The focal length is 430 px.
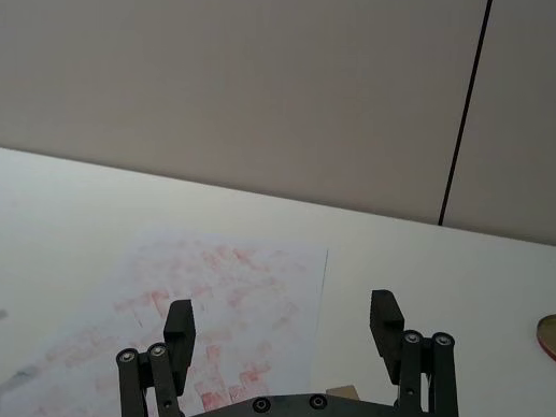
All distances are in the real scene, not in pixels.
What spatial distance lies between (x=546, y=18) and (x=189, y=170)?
42.6 centimetres

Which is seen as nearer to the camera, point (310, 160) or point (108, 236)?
point (108, 236)

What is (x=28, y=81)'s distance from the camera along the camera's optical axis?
0.586 m

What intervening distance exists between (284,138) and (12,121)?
17.07 inches

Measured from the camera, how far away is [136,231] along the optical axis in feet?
1.529

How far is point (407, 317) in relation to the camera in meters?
0.368

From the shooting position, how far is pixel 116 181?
1.873 feet

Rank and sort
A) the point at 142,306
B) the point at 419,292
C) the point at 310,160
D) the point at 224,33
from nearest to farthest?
the point at 142,306
the point at 419,292
the point at 224,33
the point at 310,160

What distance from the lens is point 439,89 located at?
42.7cm

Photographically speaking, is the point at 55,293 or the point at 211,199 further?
the point at 211,199

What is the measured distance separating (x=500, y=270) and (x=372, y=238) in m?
0.129

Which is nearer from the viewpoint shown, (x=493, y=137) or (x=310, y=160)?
(x=493, y=137)

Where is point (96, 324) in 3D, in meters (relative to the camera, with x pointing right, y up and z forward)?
(-0.151, -0.096, 0.349)

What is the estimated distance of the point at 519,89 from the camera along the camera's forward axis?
40.4cm

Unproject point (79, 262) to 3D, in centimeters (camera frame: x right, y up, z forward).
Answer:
(-19.8, -5.4, 41.6)

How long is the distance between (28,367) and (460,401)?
0.312m

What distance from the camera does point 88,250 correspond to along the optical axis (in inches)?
17.09

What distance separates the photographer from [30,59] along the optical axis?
1.862 ft

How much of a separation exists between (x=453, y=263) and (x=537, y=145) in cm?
14.4

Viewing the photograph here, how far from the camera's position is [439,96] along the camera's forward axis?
0.430 metres

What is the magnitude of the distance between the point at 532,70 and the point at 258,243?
0.313 meters

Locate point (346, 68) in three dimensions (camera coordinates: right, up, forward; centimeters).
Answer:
(7.3, 14.9, 44.6)

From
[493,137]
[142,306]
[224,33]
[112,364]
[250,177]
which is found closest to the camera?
[112,364]
